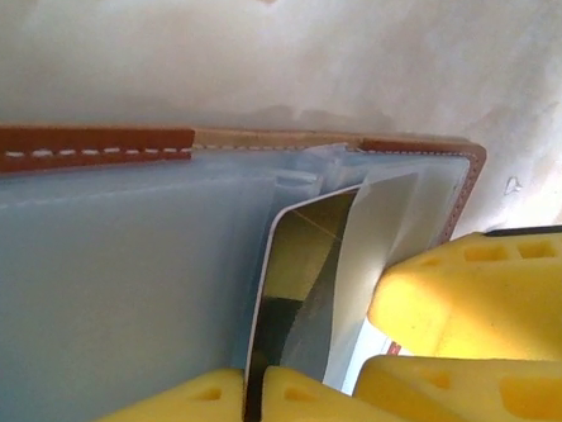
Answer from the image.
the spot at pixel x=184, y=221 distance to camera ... 7.4 centimeters
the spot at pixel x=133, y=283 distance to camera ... 7.1 centimeters
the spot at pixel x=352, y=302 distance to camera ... 11.9 centimeters
